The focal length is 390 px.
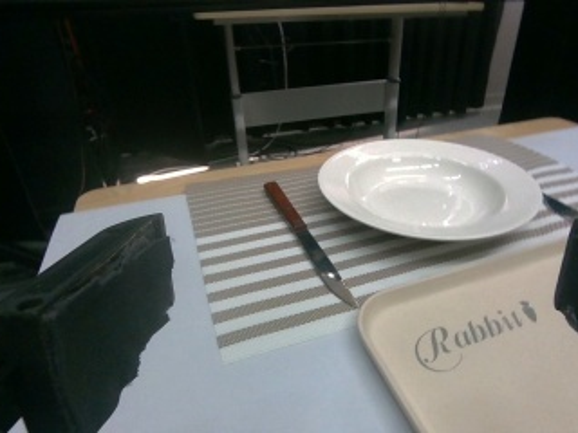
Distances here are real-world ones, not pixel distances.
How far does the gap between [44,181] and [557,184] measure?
1347 mm

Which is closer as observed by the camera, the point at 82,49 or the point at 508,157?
the point at 508,157

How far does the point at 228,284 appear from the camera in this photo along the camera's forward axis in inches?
12.46

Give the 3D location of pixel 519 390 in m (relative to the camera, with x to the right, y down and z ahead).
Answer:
(0.133, 0.101, 0.214)

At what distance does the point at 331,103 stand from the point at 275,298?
1.638 m

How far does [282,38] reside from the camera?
1861mm

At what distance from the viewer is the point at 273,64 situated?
192.1 centimetres

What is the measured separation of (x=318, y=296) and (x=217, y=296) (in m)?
0.077

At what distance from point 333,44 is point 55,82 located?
4.169ft

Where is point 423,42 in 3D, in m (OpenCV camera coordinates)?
(0.805, -1.043, 2.273)

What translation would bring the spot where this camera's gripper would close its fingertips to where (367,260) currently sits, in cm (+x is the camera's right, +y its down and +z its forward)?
(4.6, 3.0, 21.7)

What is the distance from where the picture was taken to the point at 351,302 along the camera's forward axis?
11.36 inches

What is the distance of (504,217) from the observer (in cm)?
32.3

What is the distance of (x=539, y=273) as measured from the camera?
11.61 inches

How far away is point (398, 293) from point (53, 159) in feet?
4.362

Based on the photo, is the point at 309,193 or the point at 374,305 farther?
the point at 309,193

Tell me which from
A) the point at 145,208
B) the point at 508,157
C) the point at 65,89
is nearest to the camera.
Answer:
the point at 145,208

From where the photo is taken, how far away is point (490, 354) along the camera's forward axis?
0.236 meters

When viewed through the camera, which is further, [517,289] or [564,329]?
[517,289]

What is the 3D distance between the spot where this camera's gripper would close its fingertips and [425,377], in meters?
0.157

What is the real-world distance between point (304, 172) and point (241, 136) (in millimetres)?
1335

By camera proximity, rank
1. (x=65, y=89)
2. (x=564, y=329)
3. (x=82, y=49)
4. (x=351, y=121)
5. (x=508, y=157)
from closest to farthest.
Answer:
(x=564, y=329) → (x=508, y=157) → (x=65, y=89) → (x=82, y=49) → (x=351, y=121)

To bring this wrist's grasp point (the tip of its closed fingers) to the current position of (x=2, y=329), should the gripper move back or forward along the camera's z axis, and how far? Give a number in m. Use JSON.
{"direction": "back", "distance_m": 0.054}

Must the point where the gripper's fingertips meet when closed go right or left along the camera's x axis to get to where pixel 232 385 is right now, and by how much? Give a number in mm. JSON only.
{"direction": "left", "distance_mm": 54}

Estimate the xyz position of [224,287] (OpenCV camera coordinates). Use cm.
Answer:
(-4.9, 5.6, 31.3)

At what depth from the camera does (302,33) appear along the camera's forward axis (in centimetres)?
194.1

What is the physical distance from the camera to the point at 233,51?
156.6cm
